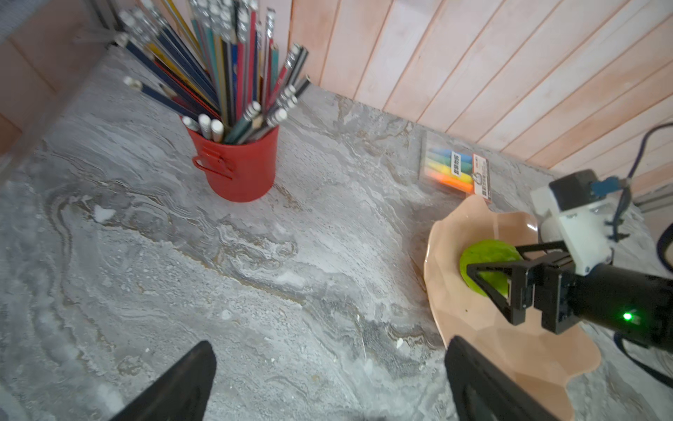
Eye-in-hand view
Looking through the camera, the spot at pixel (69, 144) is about 29.1 centimetres away.
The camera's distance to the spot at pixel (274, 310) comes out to 28.1 centimetres.
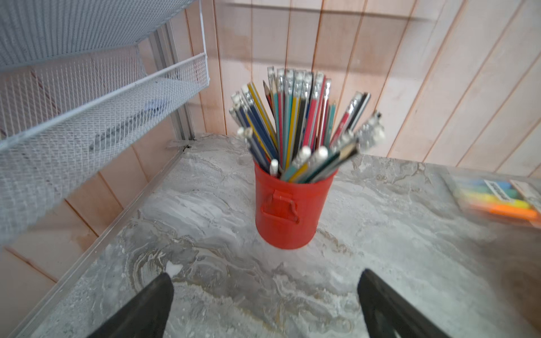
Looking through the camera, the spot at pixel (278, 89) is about 18.6 centimetres away.
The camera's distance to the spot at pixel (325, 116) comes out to 20.3 centimetres.
